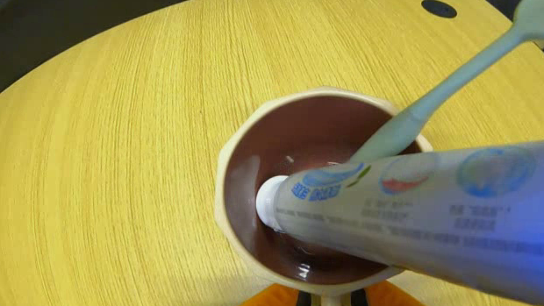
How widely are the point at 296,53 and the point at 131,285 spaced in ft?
0.881

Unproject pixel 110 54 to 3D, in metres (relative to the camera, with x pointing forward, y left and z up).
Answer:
(0.273, 0.198, 0.128)

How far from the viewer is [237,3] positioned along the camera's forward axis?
28.0 cm

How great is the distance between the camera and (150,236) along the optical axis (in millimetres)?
195

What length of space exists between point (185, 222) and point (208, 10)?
25.5 centimetres

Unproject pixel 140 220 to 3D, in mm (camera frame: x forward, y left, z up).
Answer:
(200, 107, -58)

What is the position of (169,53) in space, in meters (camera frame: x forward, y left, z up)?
(0.261, 0.110, 0.115)

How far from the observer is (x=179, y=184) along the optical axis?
0.680 feet

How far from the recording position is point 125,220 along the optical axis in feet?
0.660

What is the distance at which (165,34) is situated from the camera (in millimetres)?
272

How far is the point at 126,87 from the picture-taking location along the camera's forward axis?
251 mm

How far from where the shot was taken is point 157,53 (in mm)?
263

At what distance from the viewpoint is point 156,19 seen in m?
0.282

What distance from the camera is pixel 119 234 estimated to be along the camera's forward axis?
0.647 ft
